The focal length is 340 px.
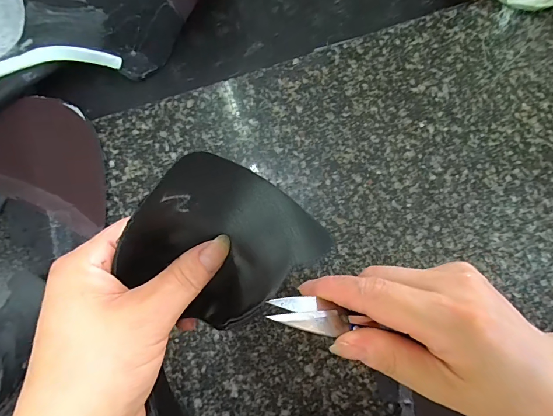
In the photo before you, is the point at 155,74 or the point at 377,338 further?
the point at 155,74

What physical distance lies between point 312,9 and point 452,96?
161 mm

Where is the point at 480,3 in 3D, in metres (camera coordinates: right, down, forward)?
(0.194, -0.195, 0.323)

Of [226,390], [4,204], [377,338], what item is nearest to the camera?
[377,338]

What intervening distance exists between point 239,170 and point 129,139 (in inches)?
7.07

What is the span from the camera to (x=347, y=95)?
1.003 feet

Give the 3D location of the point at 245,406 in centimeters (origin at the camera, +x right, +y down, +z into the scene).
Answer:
(-2.3, 14.9, 25.5)

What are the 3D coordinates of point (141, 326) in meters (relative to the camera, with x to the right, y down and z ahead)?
(-0.058, 0.051, 0.147)

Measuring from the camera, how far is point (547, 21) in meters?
0.317

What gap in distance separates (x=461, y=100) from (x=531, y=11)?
115 millimetres

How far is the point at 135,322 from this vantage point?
0.145 meters

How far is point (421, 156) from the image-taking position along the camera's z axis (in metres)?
0.295

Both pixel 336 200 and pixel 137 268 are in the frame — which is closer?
pixel 137 268

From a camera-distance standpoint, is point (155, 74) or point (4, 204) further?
point (155, 74)

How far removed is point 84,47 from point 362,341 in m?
0.315

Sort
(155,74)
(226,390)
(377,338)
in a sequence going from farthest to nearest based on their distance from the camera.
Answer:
(155,74) → (226,390) → (377,338)

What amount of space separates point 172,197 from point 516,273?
274 millimetres

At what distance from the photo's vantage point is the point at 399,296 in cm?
16.1

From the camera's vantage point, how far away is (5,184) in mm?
284

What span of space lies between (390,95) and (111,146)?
252 millimetres

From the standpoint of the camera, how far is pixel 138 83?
0.325m

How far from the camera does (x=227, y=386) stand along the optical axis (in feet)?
0.847

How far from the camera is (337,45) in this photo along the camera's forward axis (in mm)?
316
